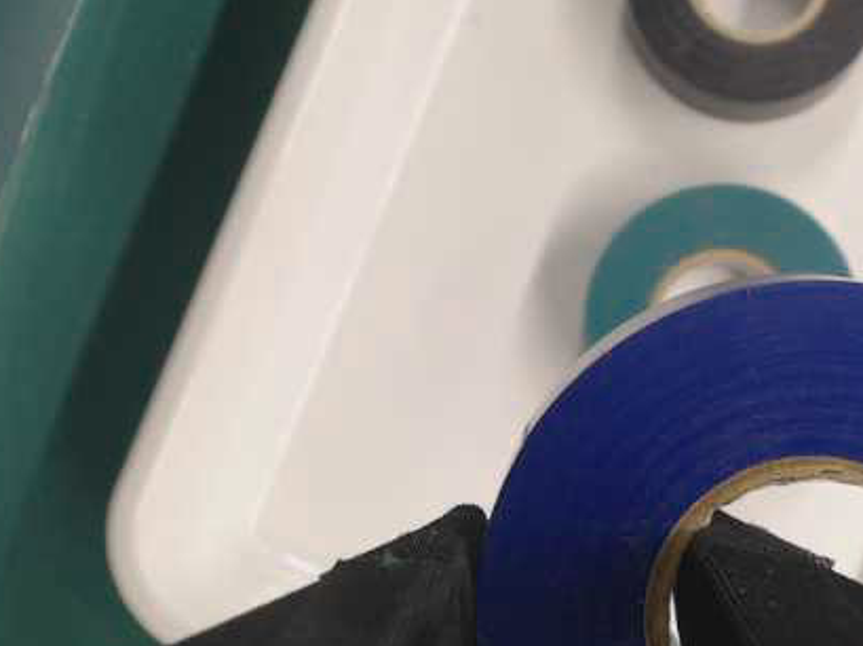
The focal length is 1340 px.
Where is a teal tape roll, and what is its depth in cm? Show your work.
Pixel: (743, 229)
Edges: (590, 279), (813, 219)
Size in pixels = sqrt((813 - 590)**2 + (279 - 219)**2) = 231 px
Physical size ~ 5.9 cm
Distance from the camera = focal length * physical size / size in pixels = 1340 * 5.9 / 231 = 34.2 cm
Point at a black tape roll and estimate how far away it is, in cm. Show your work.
Pixel: (739, 74)
Edges: (646, 58), (855, 58)
Size in pixels = 855 - 646 = 209 px
Physical size ~ 5.3 cm
Distance from the camera = focal length * physical size / size in pixels = 1340 * 5.3 / 209 = 34.0 cm
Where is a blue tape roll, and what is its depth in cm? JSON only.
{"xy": [720, 385], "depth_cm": 14.3}
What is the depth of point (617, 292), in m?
0.345
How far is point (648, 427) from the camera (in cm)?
14.5
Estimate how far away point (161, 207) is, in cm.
36.7
